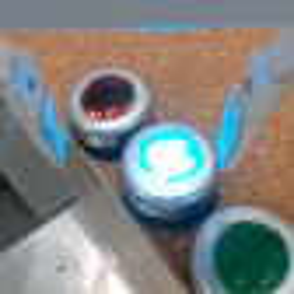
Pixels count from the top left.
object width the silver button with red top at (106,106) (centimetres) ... 6.1
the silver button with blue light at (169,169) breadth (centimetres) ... 6.5
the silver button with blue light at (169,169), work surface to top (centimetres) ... 4.5
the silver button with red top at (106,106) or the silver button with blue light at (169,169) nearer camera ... silver button with blue light
